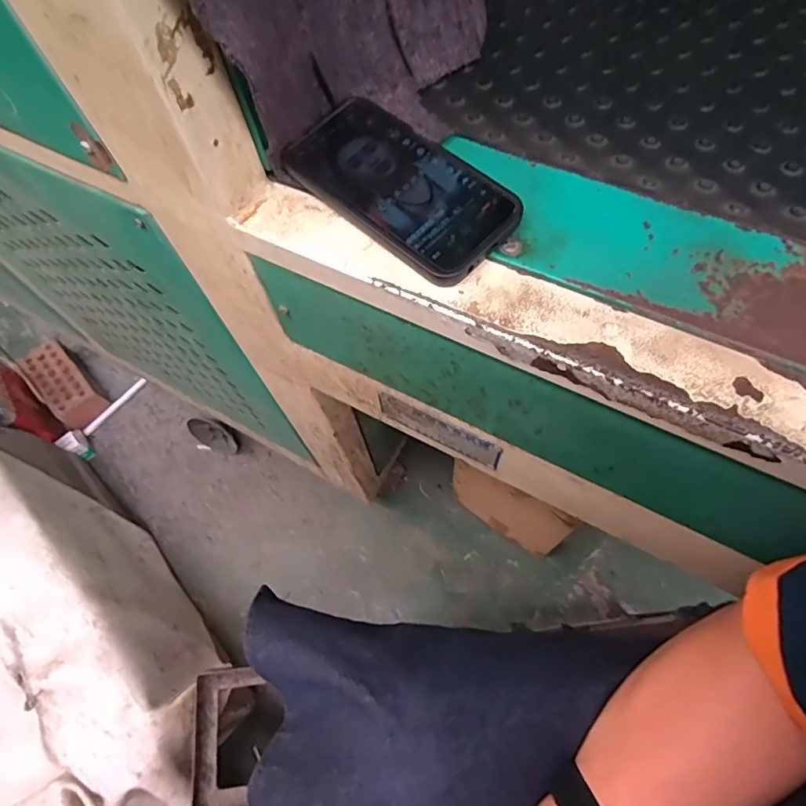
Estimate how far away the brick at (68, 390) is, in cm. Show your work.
Edge pixels: (33, 349), (93, 420)
Actual size across the view: about 24.8 cm
Size in pixels = sqrt((93 - 33)^2 + (420 - 349)^2) = 93 px
Focal length: about 500 px
Depth = focal length * actual size / size in pixels = 500 * 24.8 / 93 = 133.3 cm
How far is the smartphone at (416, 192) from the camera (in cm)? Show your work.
Edge pixels: (319, 123), (492, 251)
Actual size across the view: about 14.7 cm
Size in pixels = sqrt((492 - 319)^2 + (251 - 123)^2) = 215 px
Depth = focal length * actual size / size in pixels = 500 * 14.7 / 215 = 34.2 cm
